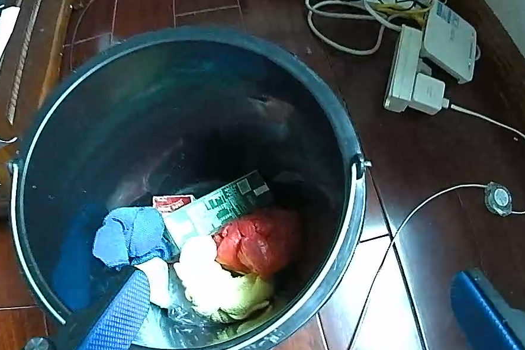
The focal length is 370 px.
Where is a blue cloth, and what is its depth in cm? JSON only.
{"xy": [131, 241], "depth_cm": 30.8}
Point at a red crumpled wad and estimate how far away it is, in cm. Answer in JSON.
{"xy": [261, 238], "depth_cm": 32.8}
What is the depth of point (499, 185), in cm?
49.3
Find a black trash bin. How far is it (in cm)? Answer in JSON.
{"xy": [57, 114], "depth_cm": 22.8}
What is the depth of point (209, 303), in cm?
30.9
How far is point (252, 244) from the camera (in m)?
0.321
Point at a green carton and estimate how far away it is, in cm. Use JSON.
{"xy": [223, 206], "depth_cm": 37.7}
